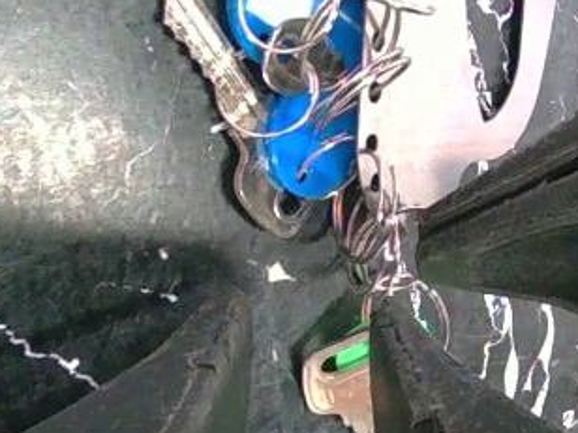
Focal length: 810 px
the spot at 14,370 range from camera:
135 millimetres
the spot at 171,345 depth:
114 millimetres
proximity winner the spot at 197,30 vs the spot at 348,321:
the spot at 197,30
